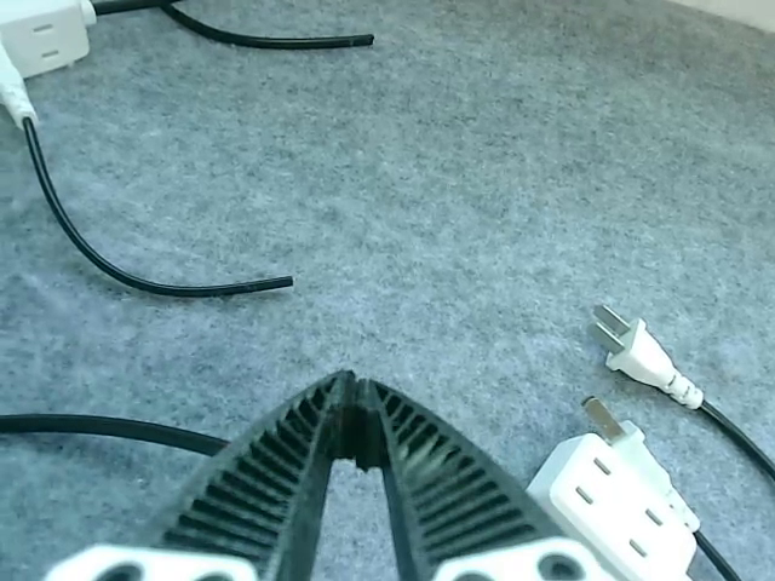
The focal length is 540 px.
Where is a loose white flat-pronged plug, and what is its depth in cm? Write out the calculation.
Location: (639, 352)
Opposite edges: (626, 374), (661, 346)
Size in pixels = √((661 − 626)² + (374 − 346)²) = 45 px
Actual size ≈ 1.8 cm
Distance = focal length × actual size / size in pixels = 540 × 1.8 / 45 = 21.6 cm
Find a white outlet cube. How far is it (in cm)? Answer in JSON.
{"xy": [613, 502], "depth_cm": 17.6}
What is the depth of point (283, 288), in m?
0.21
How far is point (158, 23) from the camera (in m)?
0.26
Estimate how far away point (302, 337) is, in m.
0.20
